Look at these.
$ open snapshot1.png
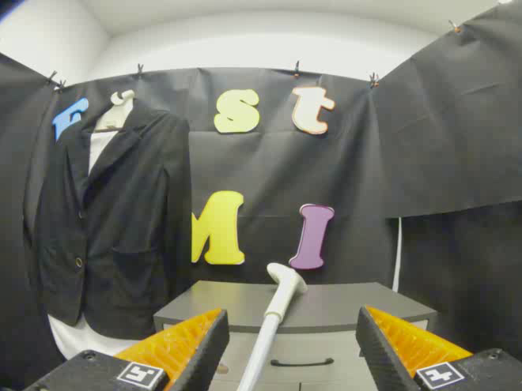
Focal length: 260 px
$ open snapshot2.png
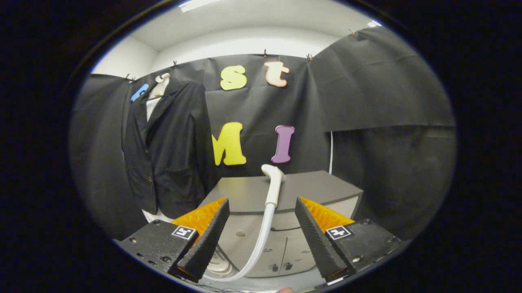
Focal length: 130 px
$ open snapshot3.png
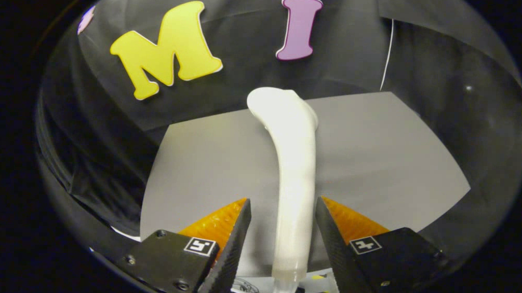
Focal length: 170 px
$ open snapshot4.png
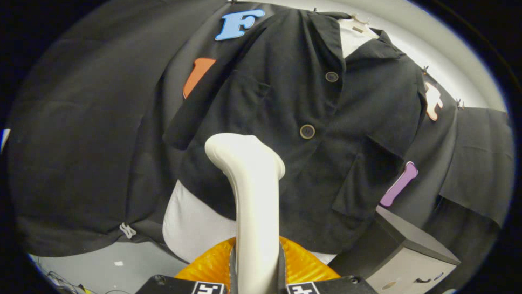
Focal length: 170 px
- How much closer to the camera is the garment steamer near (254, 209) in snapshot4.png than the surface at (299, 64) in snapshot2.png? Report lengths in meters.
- 0.754 metres
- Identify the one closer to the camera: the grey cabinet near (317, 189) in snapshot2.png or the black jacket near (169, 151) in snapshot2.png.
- the black jacket
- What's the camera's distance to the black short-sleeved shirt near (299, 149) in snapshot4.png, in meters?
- about 0.255 metres
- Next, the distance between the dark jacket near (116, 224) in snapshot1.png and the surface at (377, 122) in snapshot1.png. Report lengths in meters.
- about 1.114 metres
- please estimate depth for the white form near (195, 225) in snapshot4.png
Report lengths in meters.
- about 0.245 metres
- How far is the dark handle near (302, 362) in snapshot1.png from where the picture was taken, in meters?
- about 0.351 metres
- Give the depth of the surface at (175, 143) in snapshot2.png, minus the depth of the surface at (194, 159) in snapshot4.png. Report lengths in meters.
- 0.111 metres
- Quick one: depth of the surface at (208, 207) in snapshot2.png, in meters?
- about 0.110 metres
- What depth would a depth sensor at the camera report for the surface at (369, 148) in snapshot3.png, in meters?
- about 0.218 metres
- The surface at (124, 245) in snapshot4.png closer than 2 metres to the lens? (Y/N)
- Y
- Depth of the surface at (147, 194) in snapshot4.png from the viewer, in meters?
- about 0.834 metres
